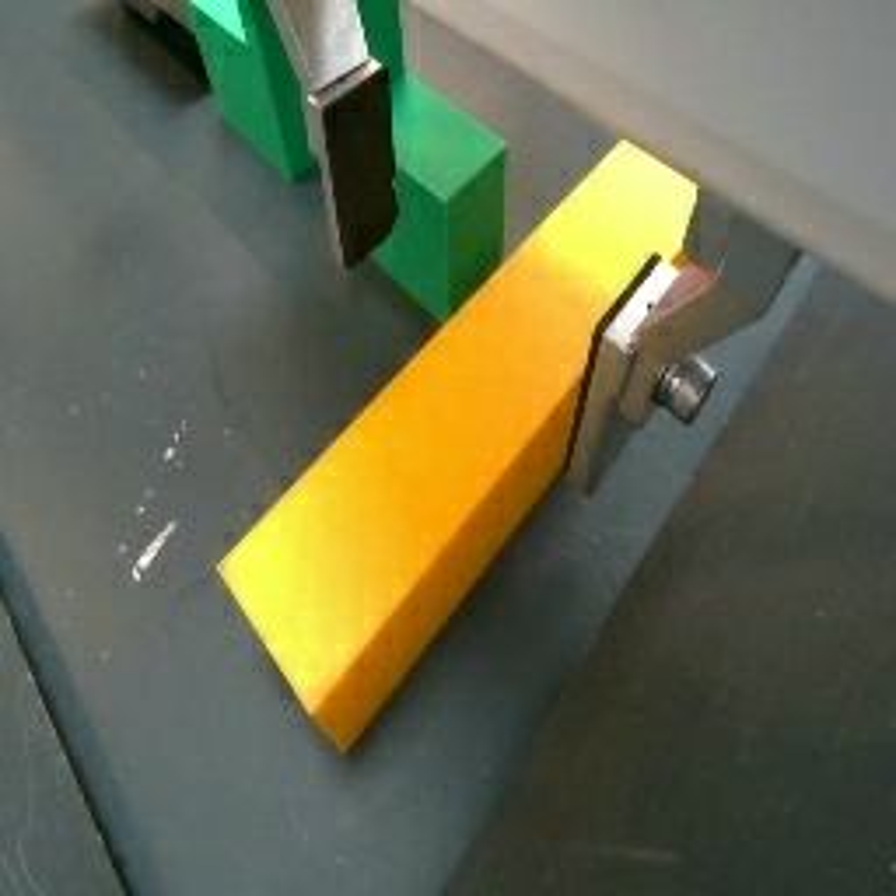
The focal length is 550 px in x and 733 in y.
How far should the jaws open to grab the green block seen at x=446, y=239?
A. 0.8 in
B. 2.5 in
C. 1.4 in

C

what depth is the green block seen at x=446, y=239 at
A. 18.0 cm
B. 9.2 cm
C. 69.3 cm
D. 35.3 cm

A

